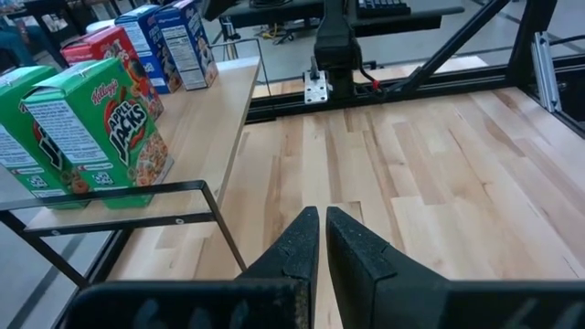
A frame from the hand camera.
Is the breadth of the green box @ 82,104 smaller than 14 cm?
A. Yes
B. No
A
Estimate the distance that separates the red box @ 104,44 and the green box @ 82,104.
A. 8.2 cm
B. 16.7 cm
B
